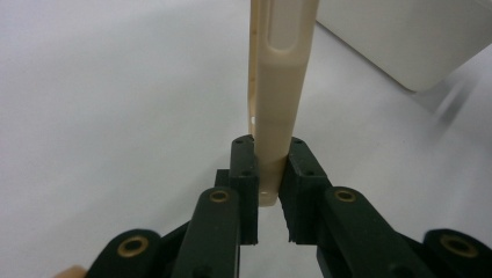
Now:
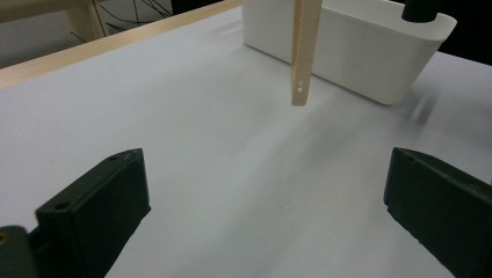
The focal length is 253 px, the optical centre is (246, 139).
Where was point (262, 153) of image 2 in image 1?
[240, 129]
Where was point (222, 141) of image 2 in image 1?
[189, 103]
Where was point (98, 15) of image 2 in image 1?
out of view
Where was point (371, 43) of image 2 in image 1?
[422, 1]
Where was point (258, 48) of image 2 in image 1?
out of view
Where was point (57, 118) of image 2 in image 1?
out of view
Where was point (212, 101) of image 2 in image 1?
[189, 42]
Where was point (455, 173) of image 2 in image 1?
on the gripper
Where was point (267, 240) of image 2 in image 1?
hidden
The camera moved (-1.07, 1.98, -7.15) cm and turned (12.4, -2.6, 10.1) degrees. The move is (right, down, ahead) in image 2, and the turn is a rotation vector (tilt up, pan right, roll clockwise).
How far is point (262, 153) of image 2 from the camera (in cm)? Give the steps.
Match in image 1: (240, 129)
Lens distortion: small
Corrected for the turn = (240, 129) rotated by (-12.4, 2.6, -10.1) degrees = (255, 184)
Parallax in y = 184 − 153 = 31 px
Pixels from centre = 184 − 139 = 45 px
Depth = (focal length × move down − pixels from centre × move ahead) / parallax = (253 × 1.98 − 45 × (-7.15)) / 31 = (500.94 − (-321.75)) / 31 = 822.69 / 31 = 26.5 cm
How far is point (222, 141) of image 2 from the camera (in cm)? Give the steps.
Match in image 1: (189, 103)
Lens distortion: small
Corrected for the turn = (189, 103) rotated by (-12.4, 2.6, -10.1) degrees = (201, 167)
Parallax in y = 167 − 141 = 26 px
Pixels from centre = 167 − 139 = 28 px
Depth = (focal length × move down − pixels from centre × move ahead) / parallax = (253 × 1.98 − 28 × (-7.15)) / 26 = (500.94 − (-200.2)) / 26 = 701.14 / 26 = 27.0 cm
